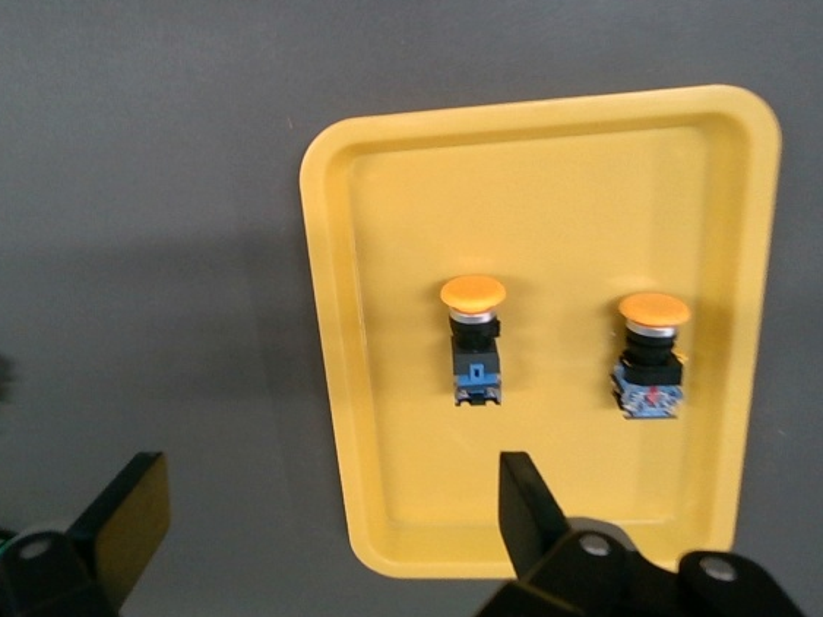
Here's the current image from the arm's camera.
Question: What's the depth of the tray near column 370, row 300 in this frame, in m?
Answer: 0.385 m

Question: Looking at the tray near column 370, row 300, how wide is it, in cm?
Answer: 26.8 cm

